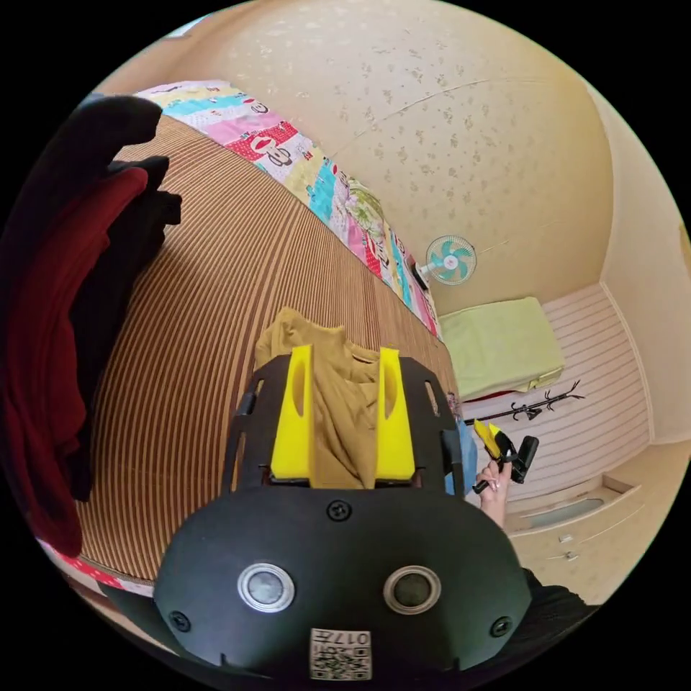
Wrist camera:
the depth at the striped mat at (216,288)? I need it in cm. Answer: 26.5
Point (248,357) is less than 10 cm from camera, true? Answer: no
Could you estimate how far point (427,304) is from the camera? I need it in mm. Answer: 1421
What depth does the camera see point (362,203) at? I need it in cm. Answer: 93.8
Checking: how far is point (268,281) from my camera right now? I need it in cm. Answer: 35.6
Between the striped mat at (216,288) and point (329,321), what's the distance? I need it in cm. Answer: 25.9
